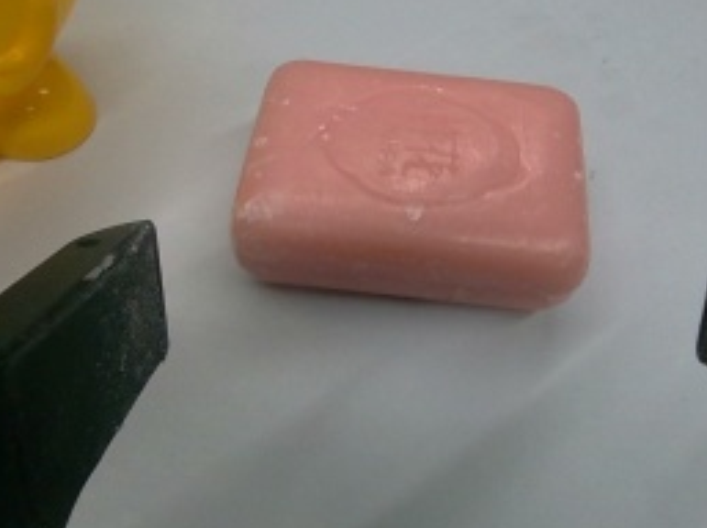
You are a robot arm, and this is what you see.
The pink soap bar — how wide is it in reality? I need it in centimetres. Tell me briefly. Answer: Approximately 7.2 cm.
